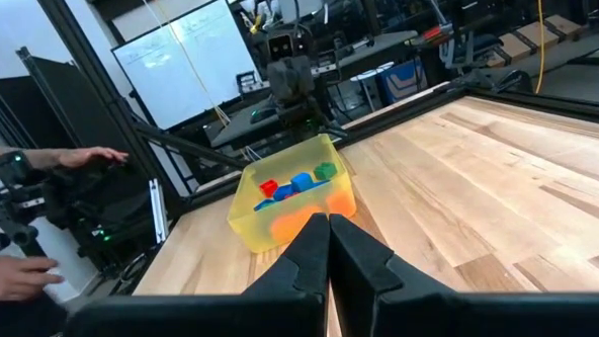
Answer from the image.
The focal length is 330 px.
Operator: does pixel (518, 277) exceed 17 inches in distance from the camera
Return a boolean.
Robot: false
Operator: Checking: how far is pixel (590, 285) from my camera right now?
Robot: 0.245 metres
